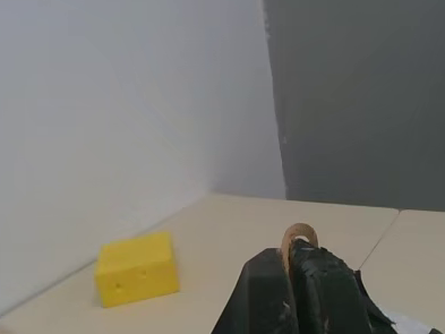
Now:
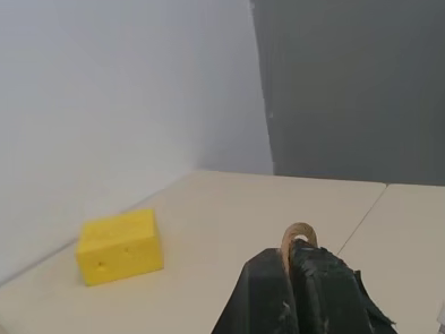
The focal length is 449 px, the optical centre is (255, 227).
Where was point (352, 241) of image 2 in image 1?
[365, 267]
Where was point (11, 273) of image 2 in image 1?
[31, 293]
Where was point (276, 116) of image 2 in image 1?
[290, 141]
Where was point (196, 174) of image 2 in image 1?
[211, 198]
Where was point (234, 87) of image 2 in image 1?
[249, 113]
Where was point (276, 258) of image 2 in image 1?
on the gripper
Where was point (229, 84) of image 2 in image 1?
[244, 110]
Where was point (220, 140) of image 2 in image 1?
[234, 165]
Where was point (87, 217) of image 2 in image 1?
[105, 239]
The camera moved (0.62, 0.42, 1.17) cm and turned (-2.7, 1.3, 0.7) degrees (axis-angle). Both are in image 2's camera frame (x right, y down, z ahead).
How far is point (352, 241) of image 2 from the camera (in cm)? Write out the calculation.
Match in image 1: (365, 267)
Lens distortion: small
Without the rotation = (365, 267) rotated by (2.7, -1.3, -0.7) degrees = (354, 244)
Disparity in y = 244 - 241 = 3 px, too small to triangulate
Depth ≈ 53.8 cm
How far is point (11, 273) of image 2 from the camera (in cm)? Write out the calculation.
Match in image 1: (31, 293)
Lens distortion: small
Without the rotation = (31, 293) rotated by (2.7, -1.3, -0.7) degrees = (20, 275)
Disparity in x = 20 - 11 = 9 px, too small to triangulate
Depth ≈ 58.2 cm
